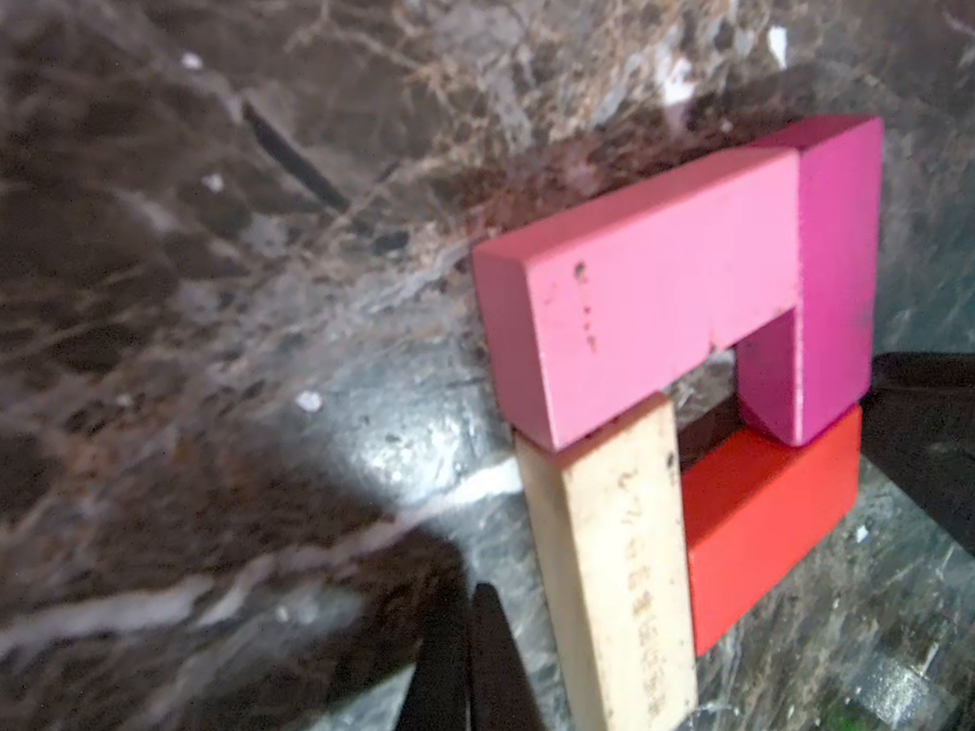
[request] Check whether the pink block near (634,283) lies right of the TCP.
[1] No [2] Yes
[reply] 2
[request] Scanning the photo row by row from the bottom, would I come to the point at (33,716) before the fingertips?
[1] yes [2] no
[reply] 1
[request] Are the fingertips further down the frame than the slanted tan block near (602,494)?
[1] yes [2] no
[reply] 1
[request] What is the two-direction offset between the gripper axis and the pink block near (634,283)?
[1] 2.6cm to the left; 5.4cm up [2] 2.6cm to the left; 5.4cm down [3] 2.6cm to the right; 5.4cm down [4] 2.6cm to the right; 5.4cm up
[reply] 4
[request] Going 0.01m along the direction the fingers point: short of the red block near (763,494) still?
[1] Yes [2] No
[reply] 1
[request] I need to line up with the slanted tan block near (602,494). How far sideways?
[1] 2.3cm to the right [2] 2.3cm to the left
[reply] 1
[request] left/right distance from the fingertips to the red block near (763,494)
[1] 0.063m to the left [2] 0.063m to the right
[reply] 2
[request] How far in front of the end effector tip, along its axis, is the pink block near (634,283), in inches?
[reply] 0.5in
